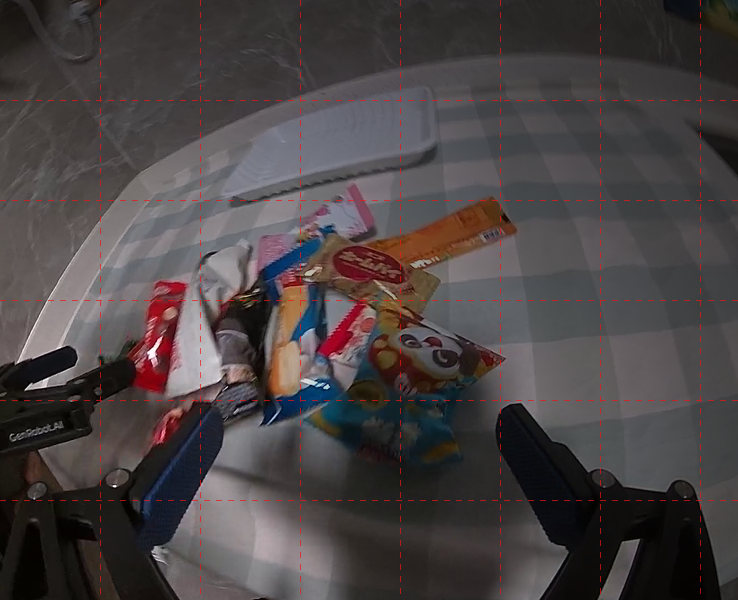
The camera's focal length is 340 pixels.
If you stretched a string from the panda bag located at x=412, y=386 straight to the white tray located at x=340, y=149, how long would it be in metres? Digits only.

0.354

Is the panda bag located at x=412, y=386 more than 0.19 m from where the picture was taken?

no

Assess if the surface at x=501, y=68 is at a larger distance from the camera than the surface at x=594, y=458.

yes

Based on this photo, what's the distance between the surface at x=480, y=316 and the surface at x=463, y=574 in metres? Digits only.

0.150

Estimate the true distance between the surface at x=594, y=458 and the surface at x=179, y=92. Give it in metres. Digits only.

0.715

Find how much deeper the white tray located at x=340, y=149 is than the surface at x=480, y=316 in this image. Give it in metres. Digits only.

0.204

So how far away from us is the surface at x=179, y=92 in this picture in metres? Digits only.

0.450

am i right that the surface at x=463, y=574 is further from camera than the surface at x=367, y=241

no

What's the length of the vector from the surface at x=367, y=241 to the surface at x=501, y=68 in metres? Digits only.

0.347

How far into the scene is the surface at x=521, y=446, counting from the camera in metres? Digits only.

0.090

